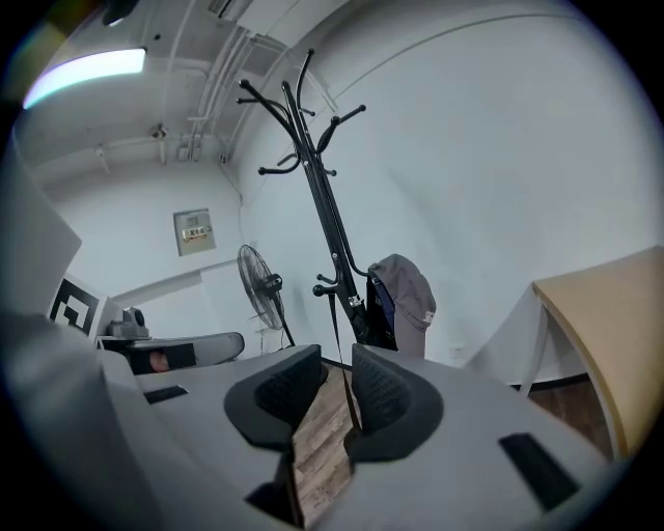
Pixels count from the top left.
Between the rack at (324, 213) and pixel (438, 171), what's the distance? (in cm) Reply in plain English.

From the rack at (324, 213) to pixel (438, 171) it is 67cm.

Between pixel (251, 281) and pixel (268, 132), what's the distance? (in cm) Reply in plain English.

From pixel (251, 281) to pixel (268, 132) it is 160cm.

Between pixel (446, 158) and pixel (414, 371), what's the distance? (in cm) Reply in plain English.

From pixel (446, 158) to pixel (414, 371) it is 92cm.

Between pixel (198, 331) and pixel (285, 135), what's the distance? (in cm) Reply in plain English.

From pixel (198, 331) to pixel (285, 135) it is 237cm.

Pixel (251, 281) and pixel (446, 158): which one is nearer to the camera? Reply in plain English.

For pixel (251, 281) versus pixel (446, 158), closer to the camera is pixel (446, 158).

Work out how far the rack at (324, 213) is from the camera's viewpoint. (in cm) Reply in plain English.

Along the camera's viewing axis, the rack at (324, 213) is 39cm out.

